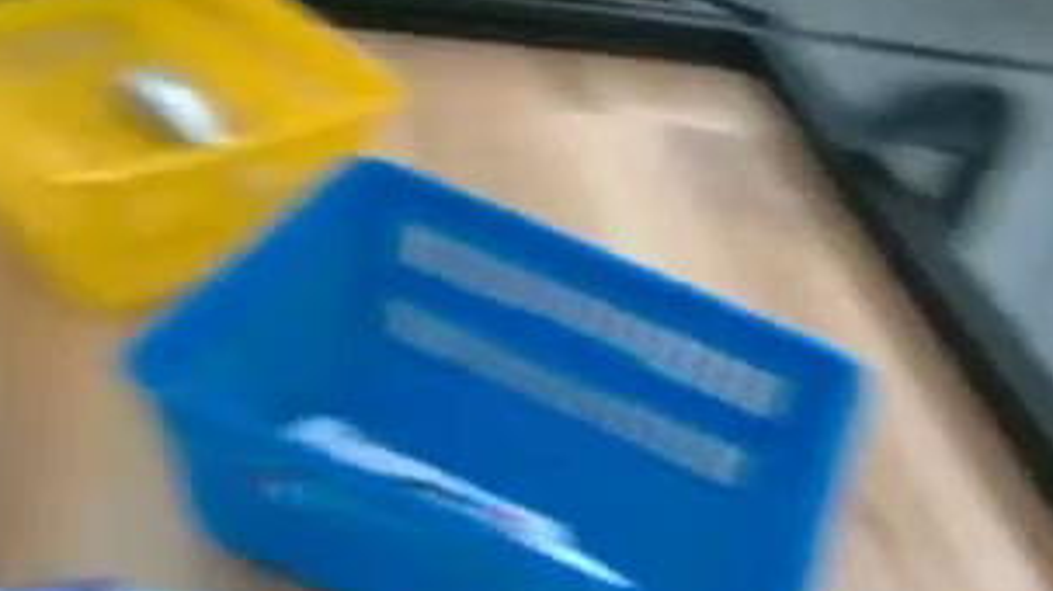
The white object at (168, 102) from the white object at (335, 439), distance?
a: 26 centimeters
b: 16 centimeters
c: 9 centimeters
b
